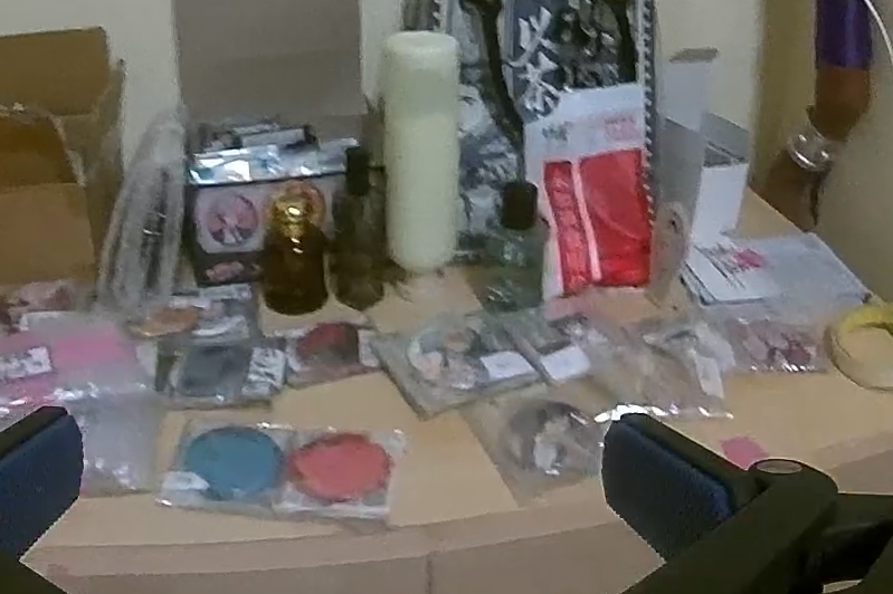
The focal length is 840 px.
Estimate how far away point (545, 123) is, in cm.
59.4
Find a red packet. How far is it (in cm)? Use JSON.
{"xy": [598, 219], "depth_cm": 59.0}
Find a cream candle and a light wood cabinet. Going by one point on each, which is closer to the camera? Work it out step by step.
Cream candle: pixel (421, 154), depth ≈ 55.3 cm
Light wood cabinet: pixel (590, 555), depth ≈ 41.2 cm
Compare the depths: 41.2 < 55.3
Closer: light wood cabinet
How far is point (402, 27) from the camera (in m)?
0.69
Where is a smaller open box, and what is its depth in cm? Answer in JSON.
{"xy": [260, 127], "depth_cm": 70.3}
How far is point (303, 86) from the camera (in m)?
0.70
